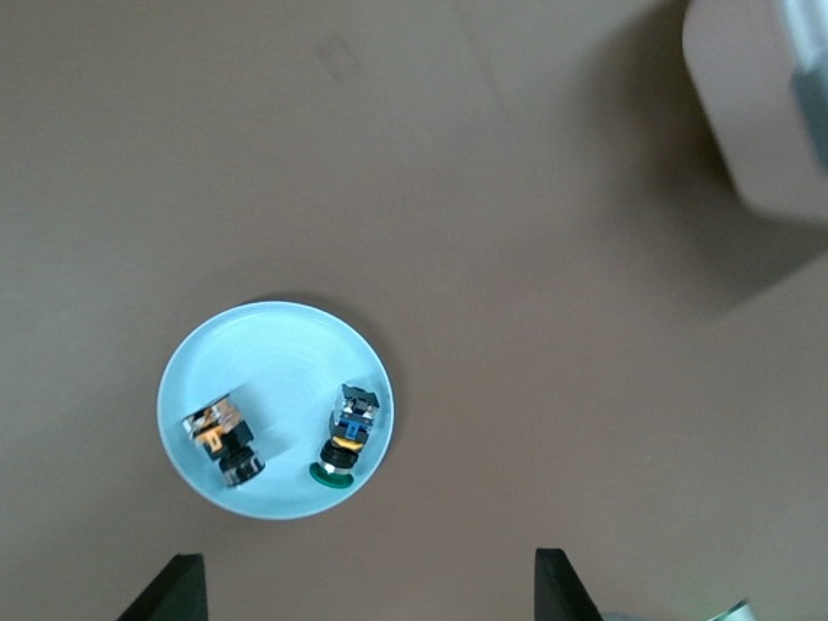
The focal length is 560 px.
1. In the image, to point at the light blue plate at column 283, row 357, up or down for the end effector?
Up.
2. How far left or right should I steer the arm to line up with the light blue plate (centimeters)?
Left by 9.2 centimeters.
